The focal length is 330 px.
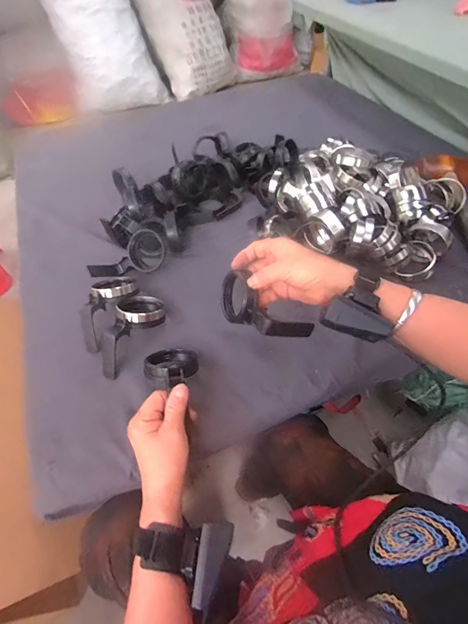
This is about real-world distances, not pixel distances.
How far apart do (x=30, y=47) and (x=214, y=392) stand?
245.0 centimetres

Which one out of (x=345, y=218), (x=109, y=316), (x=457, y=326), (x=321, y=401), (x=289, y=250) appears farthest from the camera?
(x=345, y=218)

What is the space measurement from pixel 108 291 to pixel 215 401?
0.232m

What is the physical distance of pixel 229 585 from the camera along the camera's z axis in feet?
1.372

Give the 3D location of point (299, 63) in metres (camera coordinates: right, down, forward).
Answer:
(0.422, -1.606, 2.123)

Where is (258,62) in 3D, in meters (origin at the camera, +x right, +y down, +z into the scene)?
(0.151, -1.551, 2.042)

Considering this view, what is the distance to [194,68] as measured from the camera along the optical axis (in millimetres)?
1879

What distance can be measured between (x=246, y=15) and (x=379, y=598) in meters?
2.498

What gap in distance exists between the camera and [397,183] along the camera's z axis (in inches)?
22.28

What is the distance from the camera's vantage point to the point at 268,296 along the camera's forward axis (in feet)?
1.406

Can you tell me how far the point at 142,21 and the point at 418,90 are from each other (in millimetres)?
1799

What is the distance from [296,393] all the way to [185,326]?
0.200 m

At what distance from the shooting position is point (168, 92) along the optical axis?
2042mm

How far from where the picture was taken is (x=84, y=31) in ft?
5.471

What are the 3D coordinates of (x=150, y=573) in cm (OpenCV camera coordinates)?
(-7.5, 23.6, 29.7)

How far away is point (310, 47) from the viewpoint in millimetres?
2074

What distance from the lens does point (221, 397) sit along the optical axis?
1.490 ft

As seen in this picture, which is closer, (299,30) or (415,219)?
(415,219)

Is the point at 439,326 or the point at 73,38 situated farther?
the point at 73,38

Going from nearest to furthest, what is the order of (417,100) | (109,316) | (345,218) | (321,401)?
(321,401) < (109,316) < (345,218) < (417,100)

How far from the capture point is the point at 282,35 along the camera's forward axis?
196.3cm

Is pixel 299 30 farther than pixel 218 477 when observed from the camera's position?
Yes

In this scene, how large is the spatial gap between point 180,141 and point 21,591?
1017 mm
